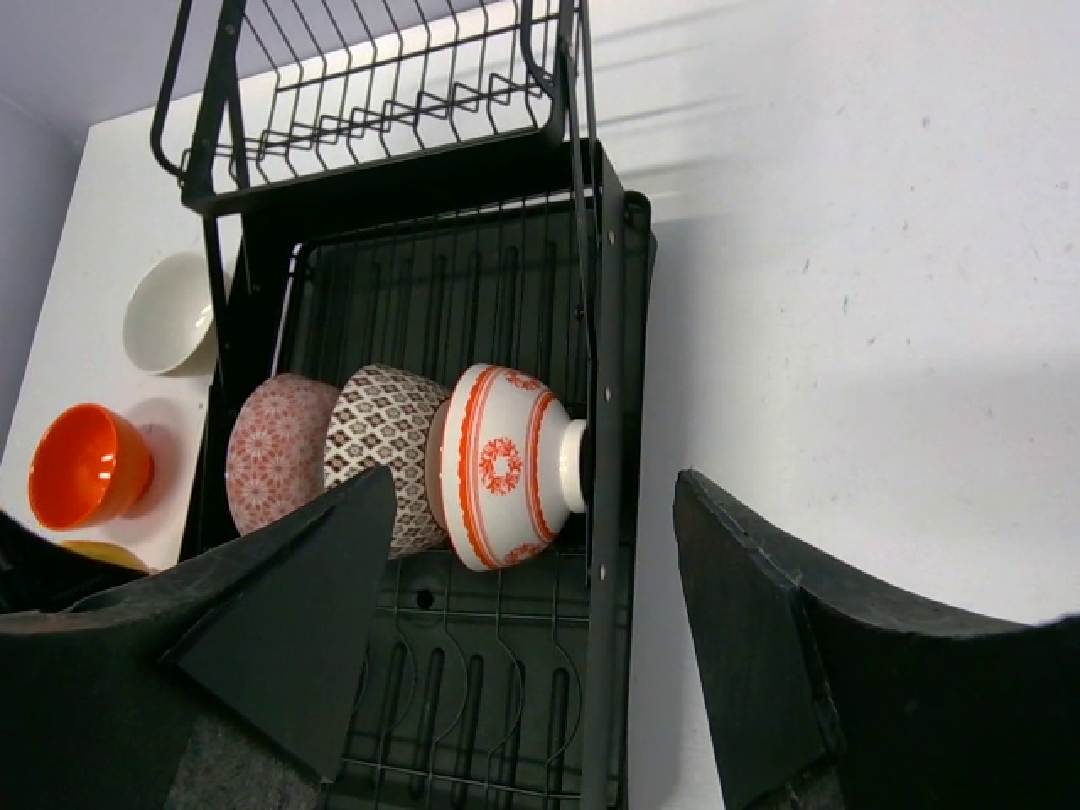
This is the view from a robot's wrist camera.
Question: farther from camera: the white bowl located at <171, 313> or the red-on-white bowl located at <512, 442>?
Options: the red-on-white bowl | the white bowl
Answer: the white bowl

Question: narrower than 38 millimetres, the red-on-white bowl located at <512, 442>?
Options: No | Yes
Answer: No

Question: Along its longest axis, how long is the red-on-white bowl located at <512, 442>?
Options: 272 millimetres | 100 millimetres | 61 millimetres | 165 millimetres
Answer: 100 millimetres

